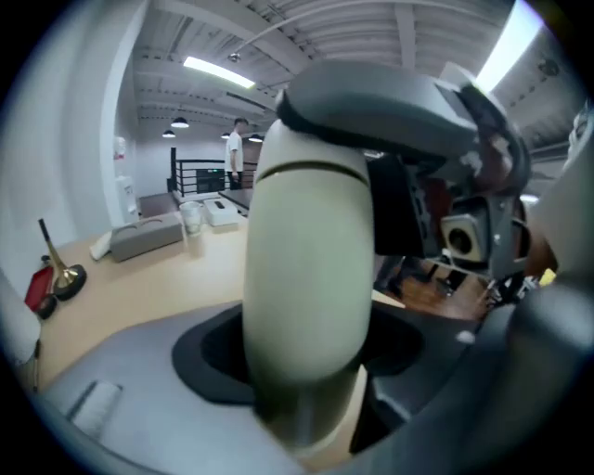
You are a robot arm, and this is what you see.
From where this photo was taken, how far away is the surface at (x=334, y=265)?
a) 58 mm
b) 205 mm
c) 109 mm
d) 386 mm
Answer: a) 58 mm
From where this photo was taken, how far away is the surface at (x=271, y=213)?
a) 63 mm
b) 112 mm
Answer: a) 63 mm
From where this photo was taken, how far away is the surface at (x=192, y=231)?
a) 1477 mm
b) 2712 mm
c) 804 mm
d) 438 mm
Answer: d) 438 mm
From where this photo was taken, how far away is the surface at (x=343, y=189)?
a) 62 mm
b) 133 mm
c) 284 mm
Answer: a) 62 mm
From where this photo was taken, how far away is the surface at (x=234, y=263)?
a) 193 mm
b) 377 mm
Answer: b) 377 mm
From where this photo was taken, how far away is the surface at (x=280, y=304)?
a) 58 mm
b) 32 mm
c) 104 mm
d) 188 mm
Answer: a) 58 mm
